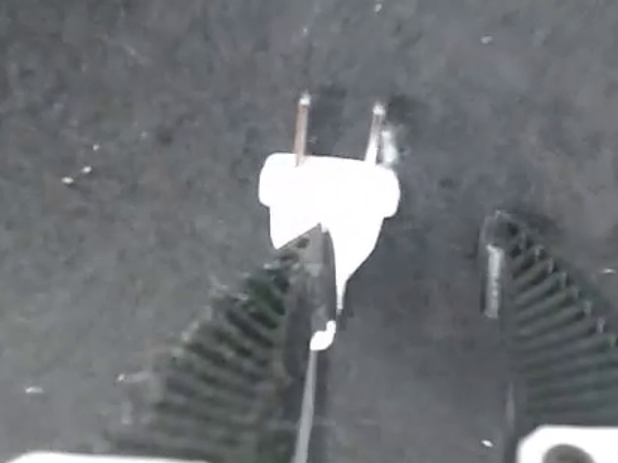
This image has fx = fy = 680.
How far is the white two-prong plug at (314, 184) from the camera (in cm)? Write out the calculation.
True size ≈ 2.4 cm
Endpoints: (267, 158), (382, 221)
Apparent size = √((382 - 267)² + (221 - 158)²) = 131 px
Depth = focal length × true size / apparent size = 680 × 2.4 / 131 = 12.5 cm
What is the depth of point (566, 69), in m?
0.127
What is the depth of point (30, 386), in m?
0.134
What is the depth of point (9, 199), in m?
0.122
